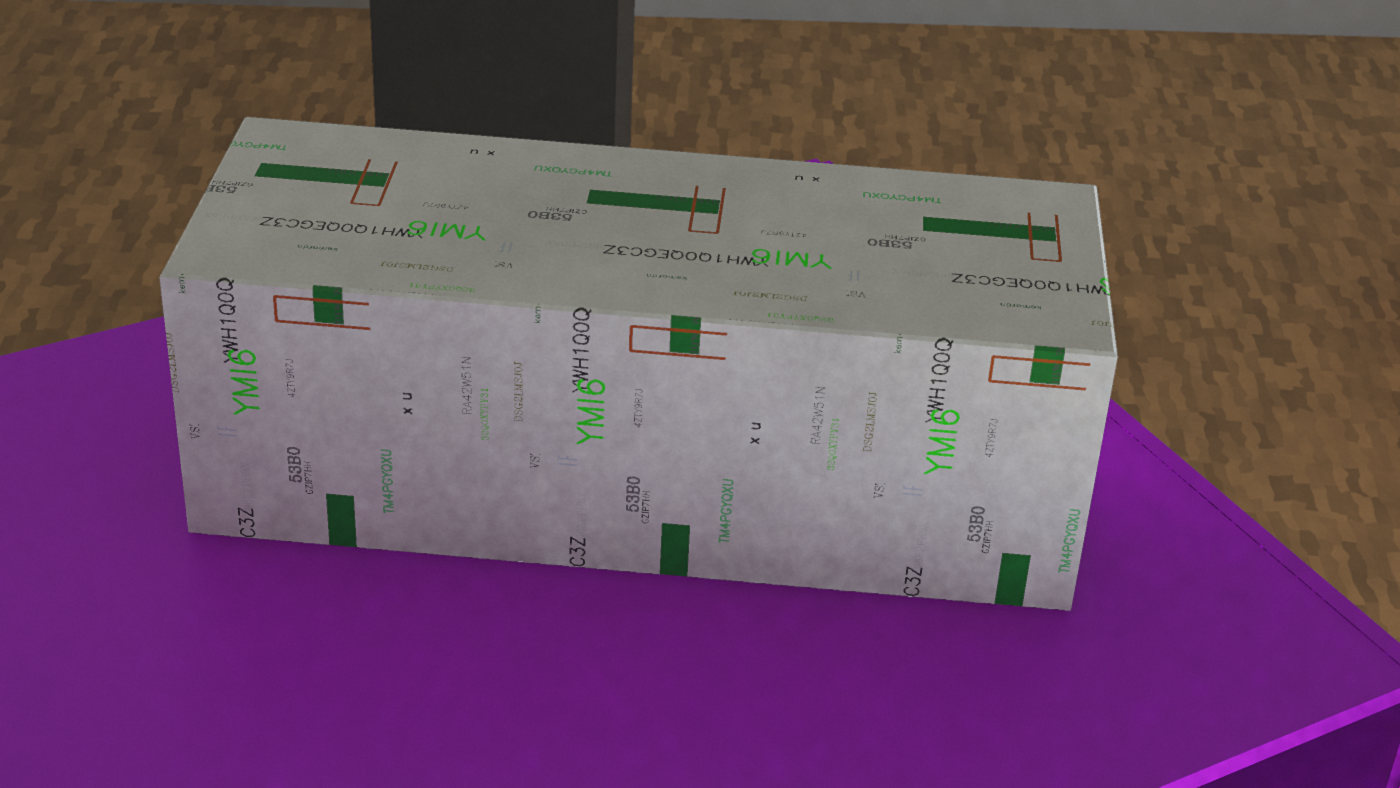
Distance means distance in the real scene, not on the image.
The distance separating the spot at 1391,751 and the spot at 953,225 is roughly 16.0 centimeters.
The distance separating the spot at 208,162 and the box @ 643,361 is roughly 235.7 centimeters.
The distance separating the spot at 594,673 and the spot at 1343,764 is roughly 18.5 centimeters.
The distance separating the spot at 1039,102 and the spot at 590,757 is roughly 259.5 centimeters.
